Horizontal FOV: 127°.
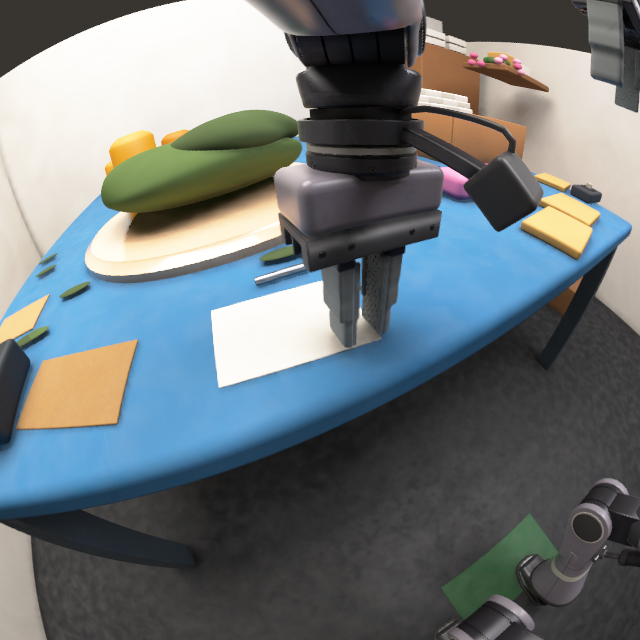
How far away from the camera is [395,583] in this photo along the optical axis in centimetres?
53.4

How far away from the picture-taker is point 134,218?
496 mm

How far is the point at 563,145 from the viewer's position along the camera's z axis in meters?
1.14

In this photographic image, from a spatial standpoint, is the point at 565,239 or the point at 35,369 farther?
the point at 565,239

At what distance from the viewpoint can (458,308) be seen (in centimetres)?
26.4

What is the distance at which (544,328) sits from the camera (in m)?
1.17

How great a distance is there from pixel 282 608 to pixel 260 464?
0.47 metres

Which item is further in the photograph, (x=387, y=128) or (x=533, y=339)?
(x=533, y=339)

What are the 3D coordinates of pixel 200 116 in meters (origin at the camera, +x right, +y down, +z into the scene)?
(-0.701, -1.194, 1.300)

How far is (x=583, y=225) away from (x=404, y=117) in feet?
1.91

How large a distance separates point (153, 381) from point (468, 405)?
103.0cm

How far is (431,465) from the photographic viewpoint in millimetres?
793

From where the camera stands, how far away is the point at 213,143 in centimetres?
35.6

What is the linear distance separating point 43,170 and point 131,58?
0.83m

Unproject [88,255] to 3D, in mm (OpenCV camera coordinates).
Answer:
(-431, -120, 407)

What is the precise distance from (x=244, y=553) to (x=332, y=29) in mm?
975

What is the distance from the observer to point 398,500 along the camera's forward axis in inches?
28.49

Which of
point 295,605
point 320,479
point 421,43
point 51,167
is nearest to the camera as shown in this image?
point 421,43

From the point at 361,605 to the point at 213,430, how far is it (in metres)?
0.77

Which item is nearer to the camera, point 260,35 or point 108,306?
point 108,306

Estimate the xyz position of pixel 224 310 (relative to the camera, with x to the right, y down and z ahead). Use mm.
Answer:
(-96, -10, 281)

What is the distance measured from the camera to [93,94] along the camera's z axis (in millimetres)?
895

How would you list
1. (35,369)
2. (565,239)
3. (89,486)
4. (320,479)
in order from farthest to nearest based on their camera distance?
(320,479), (565,239), (35,369), (89,486)
